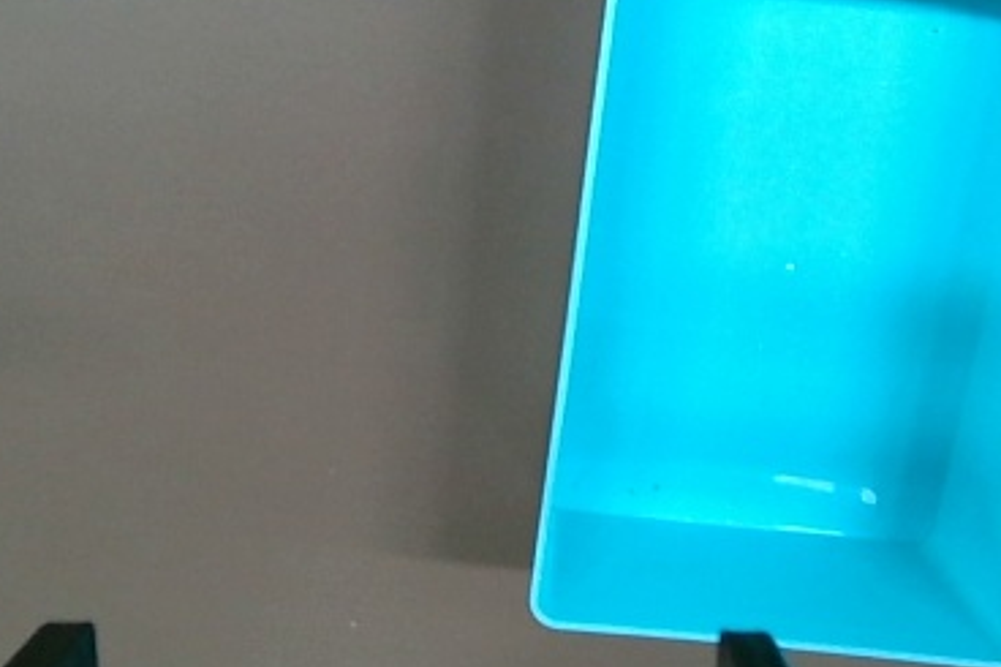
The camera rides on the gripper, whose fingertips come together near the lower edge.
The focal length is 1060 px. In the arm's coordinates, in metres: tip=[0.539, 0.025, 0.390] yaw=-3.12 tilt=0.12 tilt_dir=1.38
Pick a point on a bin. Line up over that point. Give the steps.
Bin: pixel (850, 238)
Going straight down, the gripper lands at: (477, 210)
Offset right in the image ≈ 0.194 m
Offset up in the image ≈ -0.016 m
Image right, in the arm's axes = (cos(yaw), sin(yaw)) = (cos(-3.12), sin(-3.12)) = (-1.000, -0.022)
Image up, in the arm's axes = (-sin(yaw), cos(yaw)) = (0.022, -1.000)
Move = offset right * image right + offset up * image up = 0.194 * (-1.000, -0.022) + (-0.016) * (0.022, -1.000) = (-0.194, 0.012) m
Target = tip + move = (0.539, 0.025) + (-0.194, 0.012) = (0.345, 0.037) m
Length of the move = sqrt((-0.194)^2 + 0.012^2) = 0.194 m
Lined up before the move (within 0.02 m)? 0.194 >= 0.02, so no
